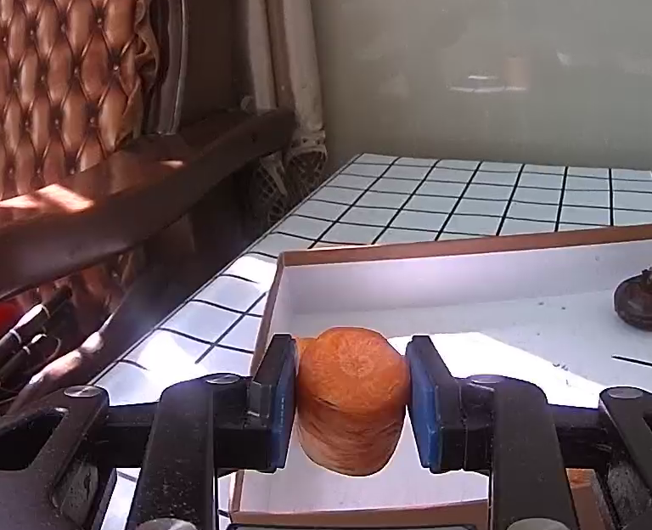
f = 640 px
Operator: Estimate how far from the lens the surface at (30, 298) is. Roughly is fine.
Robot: Around 0.65 m
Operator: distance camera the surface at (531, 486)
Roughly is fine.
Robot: Around 0.07 m
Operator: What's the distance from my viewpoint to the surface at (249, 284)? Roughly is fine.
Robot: Around 0.47 m
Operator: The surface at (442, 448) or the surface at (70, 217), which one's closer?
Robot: The surface at (442, 448)
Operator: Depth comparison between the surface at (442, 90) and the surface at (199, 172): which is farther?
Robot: The surface at (442, 90)
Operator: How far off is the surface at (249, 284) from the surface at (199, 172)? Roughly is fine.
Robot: Around 0.13 m
